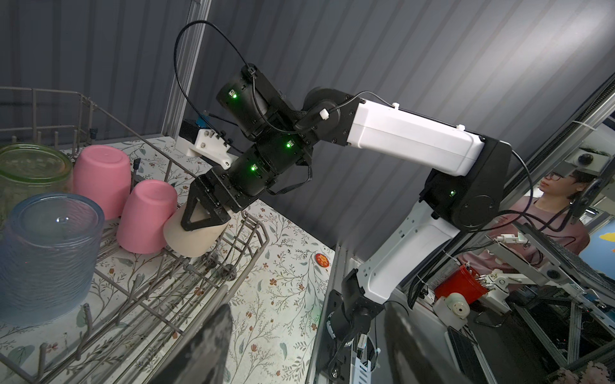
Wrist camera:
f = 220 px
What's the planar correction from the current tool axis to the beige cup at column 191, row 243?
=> The alignment correction needed for the beige cup at column 191, row 243 in the gripper's frame is 17.9 cm left and 13.0 cm down.
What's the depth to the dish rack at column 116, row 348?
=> The camera is 29.5 cm from the dish rack at column 116, row 348.
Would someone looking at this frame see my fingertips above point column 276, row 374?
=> Yes.
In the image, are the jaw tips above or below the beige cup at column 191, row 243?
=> The jaw tips appear below the beige cup at column 191, row 243 in the image.
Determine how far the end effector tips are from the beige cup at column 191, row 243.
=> Around 30.3 cm to the beige cup at column 191, row 243.
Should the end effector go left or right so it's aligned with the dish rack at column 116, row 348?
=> left
